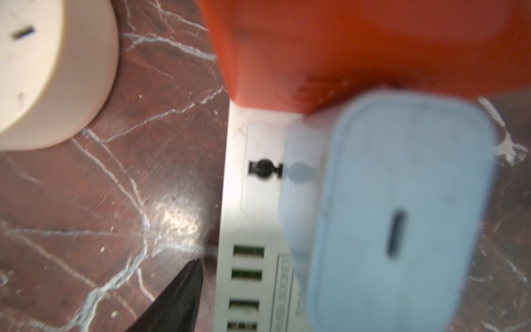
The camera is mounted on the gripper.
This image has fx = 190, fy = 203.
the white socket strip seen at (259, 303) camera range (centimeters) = 8.0
